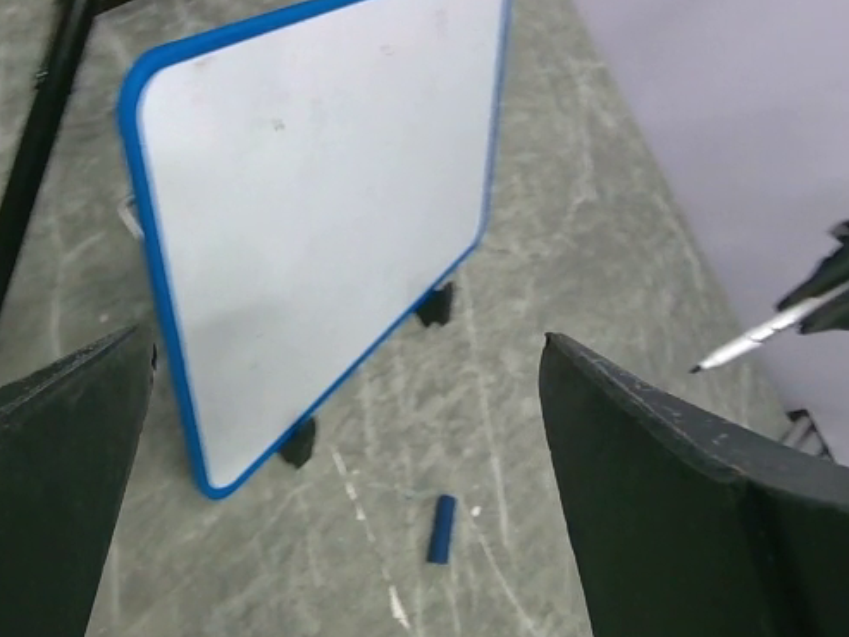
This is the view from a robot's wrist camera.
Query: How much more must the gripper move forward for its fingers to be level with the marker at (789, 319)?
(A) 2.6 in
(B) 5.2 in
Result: B
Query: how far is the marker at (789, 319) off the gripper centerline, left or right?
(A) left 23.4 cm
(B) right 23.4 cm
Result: B
